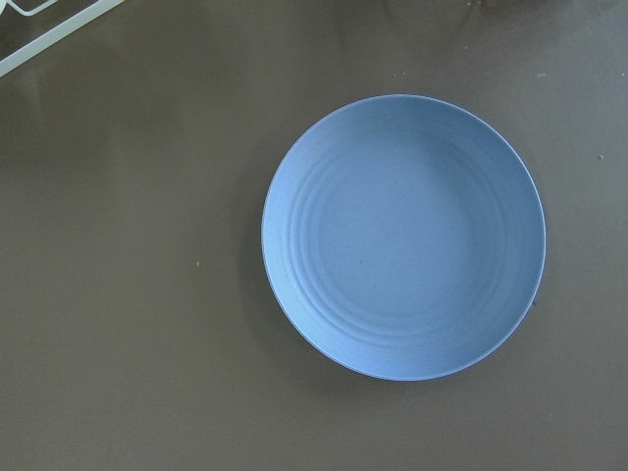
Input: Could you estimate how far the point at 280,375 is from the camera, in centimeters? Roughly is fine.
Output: 37
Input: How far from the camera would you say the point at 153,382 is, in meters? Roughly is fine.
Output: 0.37
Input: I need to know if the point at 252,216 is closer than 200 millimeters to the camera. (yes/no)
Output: no
